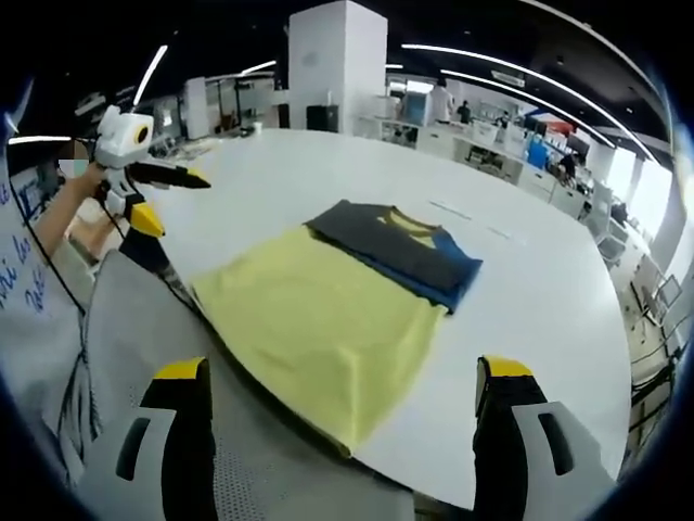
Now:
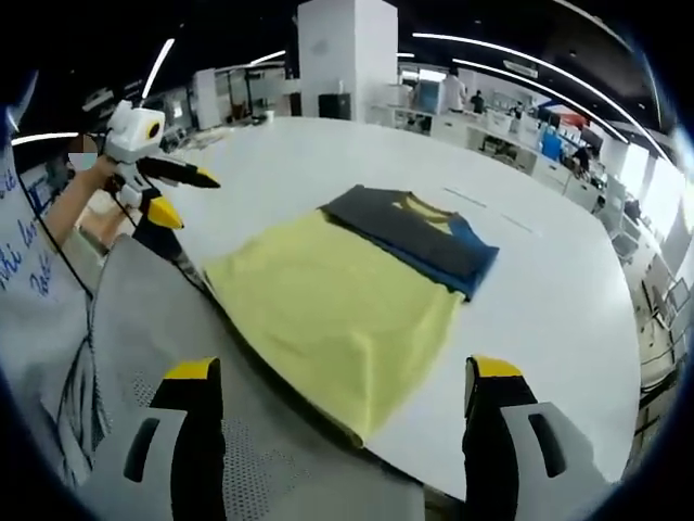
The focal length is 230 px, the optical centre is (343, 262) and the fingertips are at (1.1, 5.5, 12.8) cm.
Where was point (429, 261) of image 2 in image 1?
[413, 275]
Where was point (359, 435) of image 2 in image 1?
[346, 446]
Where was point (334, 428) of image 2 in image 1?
[323, 439]
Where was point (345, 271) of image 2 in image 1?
[330, 287]
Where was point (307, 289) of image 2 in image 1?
[294, 305]
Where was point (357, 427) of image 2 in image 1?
[344, 438]
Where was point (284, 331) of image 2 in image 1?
[272, 346]
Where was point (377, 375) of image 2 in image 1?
[363, 389]
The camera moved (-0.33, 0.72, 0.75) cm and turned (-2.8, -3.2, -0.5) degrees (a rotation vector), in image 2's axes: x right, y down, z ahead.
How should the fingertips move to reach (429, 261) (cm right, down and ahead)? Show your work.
Same point in image 1: (413, 275)
Lens distortion: small
Without the rotation = (413, 275) rotated by (2.8, 3.2, 0.5) degrees = (427, 265)
Disparity in y = 265 − 261 = 4 px, too small to triangulate
Estimated depth ≈ 34.5 cm
Right of the camera ≈ 13.7 cm
Down from the camera ≈ -0.2 cm
Offset = (right, down, depth) − fingertips = (13.7, -0.2, 34.5) − (1.1, 5.5, 12.8) = (12.6, -5.7, 21.7) cm
Is that point where the fingertips would close? no
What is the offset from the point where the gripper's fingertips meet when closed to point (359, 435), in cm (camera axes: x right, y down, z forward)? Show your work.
Same point in image 1: (346, 446)
Lens distortion: too large to triangulate
Estimated depth ≈ 17.0 cm
Right of the camera ≈ 1.5 cm
Down from the camera ≈ 16.2 cm
Offset = (right, down, depth) − fingertips = (1.5, 16.2, 17.0) − (1.1, 5.5, 12.8) = (0.4, 10.7, 4.2) cm
Is that point where the fingertips would close? no
